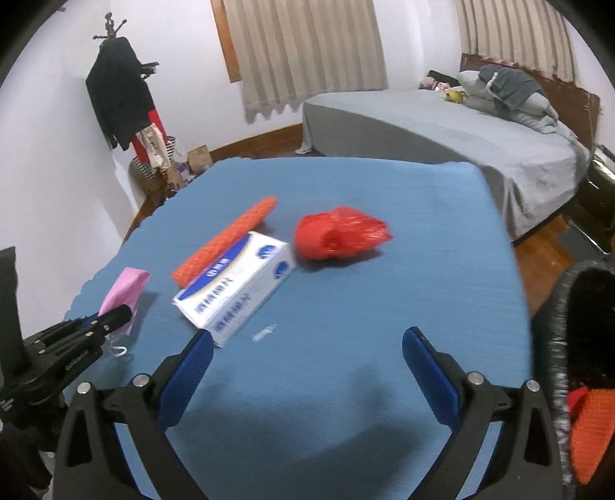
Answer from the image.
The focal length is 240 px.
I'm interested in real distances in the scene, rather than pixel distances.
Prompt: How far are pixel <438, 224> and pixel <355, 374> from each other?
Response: 187 mm

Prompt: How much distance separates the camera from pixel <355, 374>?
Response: 145 mm

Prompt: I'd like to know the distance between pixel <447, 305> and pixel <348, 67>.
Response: 2680 mm

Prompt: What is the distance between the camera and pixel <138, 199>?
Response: 1443 mm

